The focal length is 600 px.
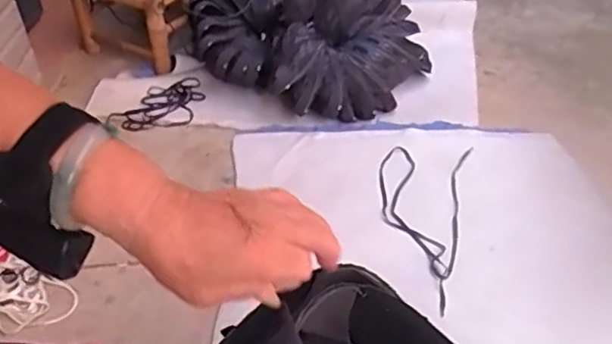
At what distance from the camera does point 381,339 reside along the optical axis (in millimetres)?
636

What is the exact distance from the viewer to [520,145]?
1.39 m

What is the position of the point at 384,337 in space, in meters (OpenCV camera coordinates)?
(0.083, 0.176, 0.633)

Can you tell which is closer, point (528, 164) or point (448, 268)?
point (448, 268)

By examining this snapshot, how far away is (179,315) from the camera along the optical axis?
1.07 m

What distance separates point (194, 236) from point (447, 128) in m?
1.21

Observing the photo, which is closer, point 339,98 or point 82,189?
point 82,189

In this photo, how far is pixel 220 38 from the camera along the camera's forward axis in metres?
1.57

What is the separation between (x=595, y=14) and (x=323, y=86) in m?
1.37

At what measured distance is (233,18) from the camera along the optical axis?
165.6 centimetres

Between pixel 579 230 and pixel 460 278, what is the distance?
237 mm

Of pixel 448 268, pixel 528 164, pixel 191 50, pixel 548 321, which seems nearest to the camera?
pixel 548 321

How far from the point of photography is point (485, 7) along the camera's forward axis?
2.44 m

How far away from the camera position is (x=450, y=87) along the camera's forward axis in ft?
5.39

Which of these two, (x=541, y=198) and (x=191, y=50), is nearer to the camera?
(x=541, y=198)

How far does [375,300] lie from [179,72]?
1.27 m

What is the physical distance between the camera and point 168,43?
171.8cm

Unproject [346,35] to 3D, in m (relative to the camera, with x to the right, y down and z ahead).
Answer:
(0.106, -0.357, 1.558)

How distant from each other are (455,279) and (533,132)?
559 mm

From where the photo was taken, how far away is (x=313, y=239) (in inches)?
14.95

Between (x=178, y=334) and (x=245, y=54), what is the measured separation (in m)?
0.84

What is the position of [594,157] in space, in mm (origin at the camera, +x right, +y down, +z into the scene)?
(691, -35, 1427)

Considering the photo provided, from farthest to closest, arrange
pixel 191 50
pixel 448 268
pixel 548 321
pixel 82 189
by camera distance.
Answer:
pixel 191 50 > pixel 448 268 > pixel 548 321 > pixel 82 189
